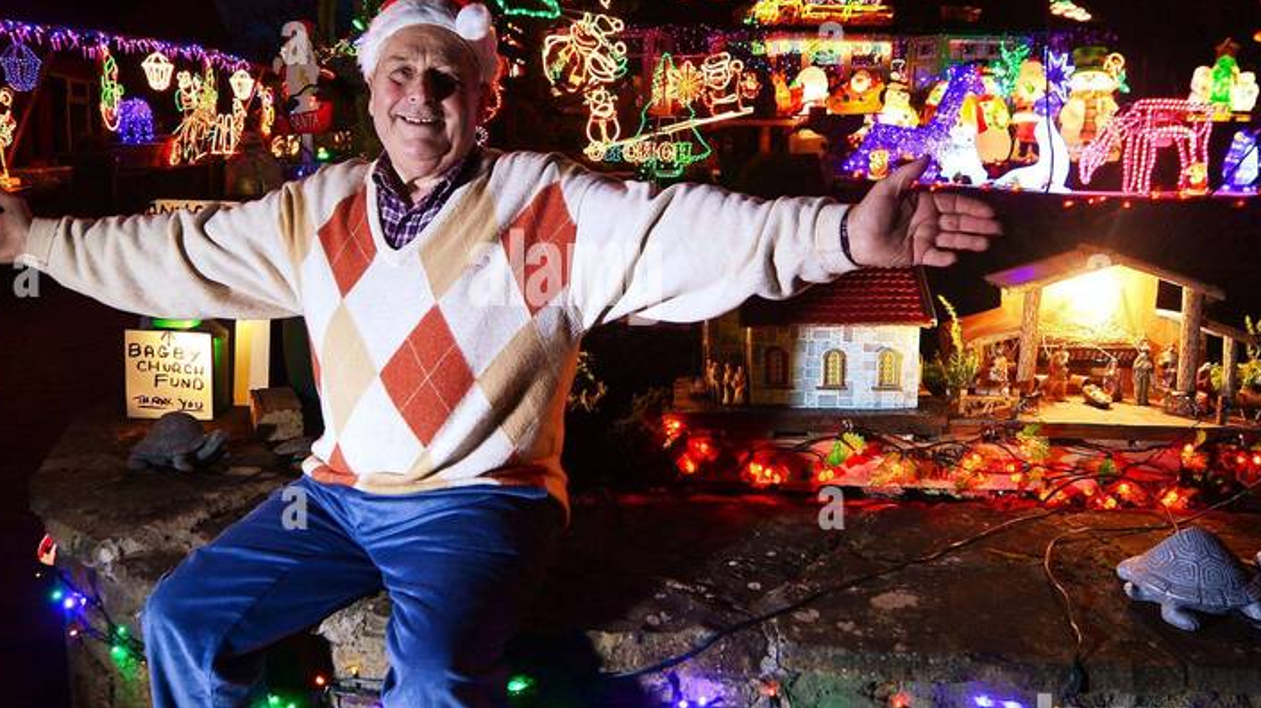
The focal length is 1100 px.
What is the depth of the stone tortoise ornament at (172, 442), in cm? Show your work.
Opposite edges: (134, 443), (226, 452)
Real size ≈ 33.6 cm
Size in pixels = sqrt((226 - 134)^2 + (452 - 443)^2) = 92 px
Distance = focal length * real size / size in pixels = 1100 * 33.6 / 92 = 401.7 cm
